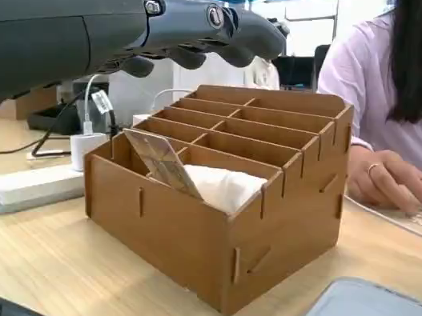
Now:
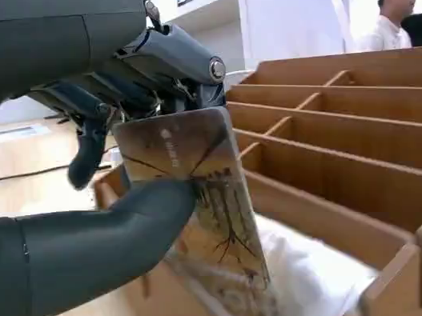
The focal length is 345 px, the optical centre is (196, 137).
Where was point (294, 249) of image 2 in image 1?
[231, 178]
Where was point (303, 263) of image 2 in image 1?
[236, 182]
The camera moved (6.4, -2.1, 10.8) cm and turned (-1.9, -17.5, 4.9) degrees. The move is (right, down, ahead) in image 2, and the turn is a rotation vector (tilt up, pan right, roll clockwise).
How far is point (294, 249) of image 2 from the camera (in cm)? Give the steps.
Same point in image 1: (231, 178)
Lens distortion: small
Without the rotation = (231, 178) rotated by (1.9, 17.5, -4.9) degrees = (347, 161)
Disparity in y = 161 - 249 = -88 px
Pixels from centre = 161 - 137 = 24 px
Depth = (focal length · move down - pixels from centre · move ahead) / disparity = (345 · (-2.1) - 24 · 10.8) / (-88) = (-724.5 - 259.2) / (-88) = -983.7 / (-88) = 11.2 cm
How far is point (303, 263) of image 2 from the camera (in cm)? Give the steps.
Same point in image 1: (236, 182)
Lens distortion: small
Without the rotation = (236, 182) rotated by (1.9, 17.5, -4.9) degrees = (354, 165)
Disparity in y = 165 - 263 = -98 px
Pixels from centre = 165 - 137 = 28 px
Depth = (focal length · move down - pixels from centre · move ahead) / disparity = (345 · (-2.1) - 28 · 10.8) / (-98) = (-724.5 - 302.4) / (-98) = -1026.9 / (-98) = 10.5 cm
